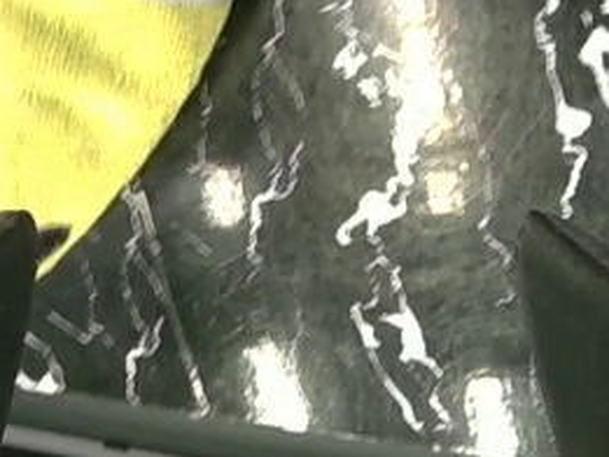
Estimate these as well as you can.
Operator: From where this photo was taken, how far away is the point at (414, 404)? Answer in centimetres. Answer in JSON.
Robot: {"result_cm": 26.7}
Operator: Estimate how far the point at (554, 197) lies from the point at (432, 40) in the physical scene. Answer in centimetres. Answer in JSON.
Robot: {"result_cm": 4.6}
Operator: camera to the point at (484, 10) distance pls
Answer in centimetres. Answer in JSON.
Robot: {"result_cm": 19.8}
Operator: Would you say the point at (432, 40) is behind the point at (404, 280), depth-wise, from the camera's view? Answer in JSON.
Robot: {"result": false}
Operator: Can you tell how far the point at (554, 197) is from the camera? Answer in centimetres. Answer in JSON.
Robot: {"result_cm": 21.5}
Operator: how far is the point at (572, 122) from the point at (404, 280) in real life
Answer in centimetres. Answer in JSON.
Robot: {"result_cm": 6.6}
